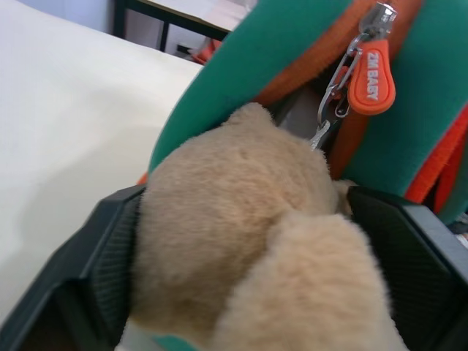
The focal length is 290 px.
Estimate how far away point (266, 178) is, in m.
0.07
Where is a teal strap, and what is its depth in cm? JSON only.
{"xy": [280, 28], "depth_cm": 8.1}
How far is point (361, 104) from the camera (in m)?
0.08
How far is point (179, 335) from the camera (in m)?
0.07
